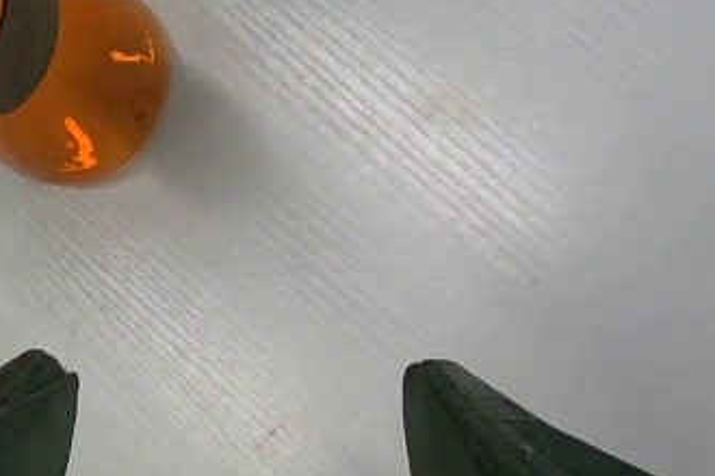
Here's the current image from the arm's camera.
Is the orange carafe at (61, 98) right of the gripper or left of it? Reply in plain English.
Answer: Measured against the claw, the orange carafe at (61, 98) lies left.
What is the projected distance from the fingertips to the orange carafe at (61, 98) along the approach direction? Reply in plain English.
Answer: Moving straight along its axis, the tool tip reaches the level of the orange carafe at (61, 98) after 15.3 cm.
